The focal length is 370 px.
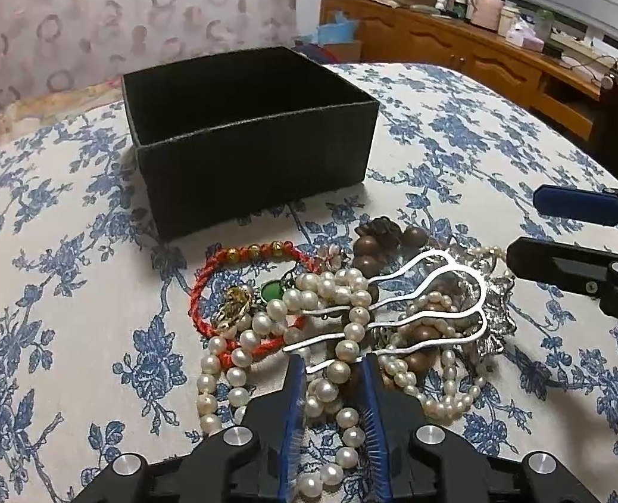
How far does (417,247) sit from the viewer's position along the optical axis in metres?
0.176

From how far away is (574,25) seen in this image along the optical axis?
111.4 cm

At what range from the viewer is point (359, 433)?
11.7 centimetres

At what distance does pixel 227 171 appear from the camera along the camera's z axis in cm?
17.1

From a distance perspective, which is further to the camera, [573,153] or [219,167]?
[573,153]

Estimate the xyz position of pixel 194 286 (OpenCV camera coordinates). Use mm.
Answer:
(-52, 15, 160)

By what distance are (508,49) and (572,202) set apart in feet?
4.305

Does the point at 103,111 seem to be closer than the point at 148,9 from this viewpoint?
Yes

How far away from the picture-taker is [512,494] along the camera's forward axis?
2.19 inches

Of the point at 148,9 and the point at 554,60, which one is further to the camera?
the point at 148,9

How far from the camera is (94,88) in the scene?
1.112m

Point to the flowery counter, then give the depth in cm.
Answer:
[37, 346], 13.1 cm

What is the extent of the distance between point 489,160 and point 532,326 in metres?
0.165

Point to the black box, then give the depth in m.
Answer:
(251,167), 0.177 m

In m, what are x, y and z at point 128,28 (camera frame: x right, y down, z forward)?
(-0.975, -1.195, 1.522)

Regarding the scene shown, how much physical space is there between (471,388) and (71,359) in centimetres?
17.1

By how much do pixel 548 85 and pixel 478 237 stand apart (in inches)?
49.90

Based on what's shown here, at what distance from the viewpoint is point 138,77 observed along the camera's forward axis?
0.217 meters

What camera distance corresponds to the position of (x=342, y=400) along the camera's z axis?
126mm
